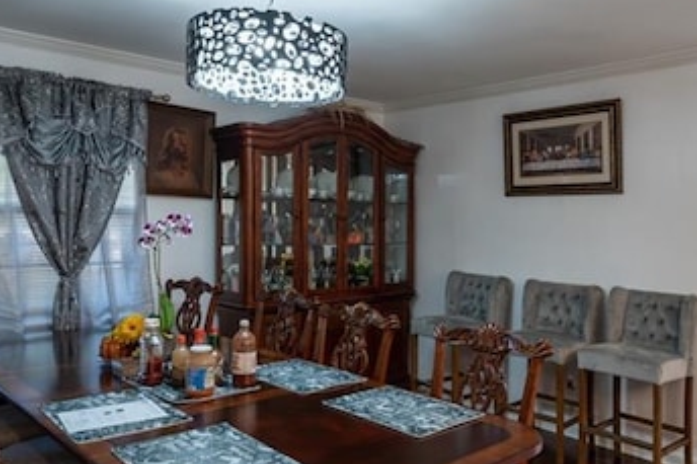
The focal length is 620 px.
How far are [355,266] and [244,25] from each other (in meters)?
2.64

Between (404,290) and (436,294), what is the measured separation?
0.83 feet

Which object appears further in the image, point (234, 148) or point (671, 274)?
point (234, 148)

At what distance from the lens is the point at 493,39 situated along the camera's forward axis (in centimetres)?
318

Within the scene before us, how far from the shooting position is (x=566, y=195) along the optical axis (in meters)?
3.85

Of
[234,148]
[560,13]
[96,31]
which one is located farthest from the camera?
[234,148]

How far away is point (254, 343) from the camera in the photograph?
2295 millimetres

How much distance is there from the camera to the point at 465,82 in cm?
418

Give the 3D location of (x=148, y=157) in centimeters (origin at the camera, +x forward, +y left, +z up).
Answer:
(384, 119, 45)

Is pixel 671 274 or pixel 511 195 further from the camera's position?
pixel 511 195

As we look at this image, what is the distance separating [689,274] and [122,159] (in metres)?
3.27

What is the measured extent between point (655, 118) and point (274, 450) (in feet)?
9.60

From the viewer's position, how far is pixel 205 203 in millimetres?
4138

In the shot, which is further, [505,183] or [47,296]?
[505,183]

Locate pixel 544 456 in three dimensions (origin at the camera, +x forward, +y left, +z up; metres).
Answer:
(3.47, -1.14, -1.31)

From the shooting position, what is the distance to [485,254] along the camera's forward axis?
14.2ft

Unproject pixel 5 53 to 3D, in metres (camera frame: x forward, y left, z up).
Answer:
(3.40, 1.77, 0.92)

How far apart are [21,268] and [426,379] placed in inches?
112

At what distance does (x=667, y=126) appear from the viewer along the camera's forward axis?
337cm

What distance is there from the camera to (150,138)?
3.87 metres

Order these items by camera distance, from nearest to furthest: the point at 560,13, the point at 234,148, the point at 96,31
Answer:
the point at 560,13 < the point at 96,31 < the point at 234,148

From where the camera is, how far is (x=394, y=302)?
15.4 ft

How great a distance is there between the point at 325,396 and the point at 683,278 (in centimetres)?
230
